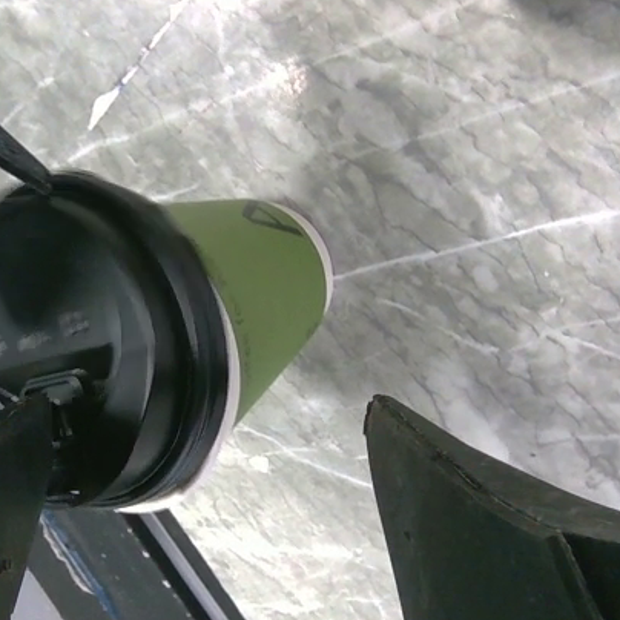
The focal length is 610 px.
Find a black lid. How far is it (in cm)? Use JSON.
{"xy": [85, 301], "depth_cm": 14.1}
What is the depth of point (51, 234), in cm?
14.3
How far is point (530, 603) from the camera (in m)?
0.07
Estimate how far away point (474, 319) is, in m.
0.21
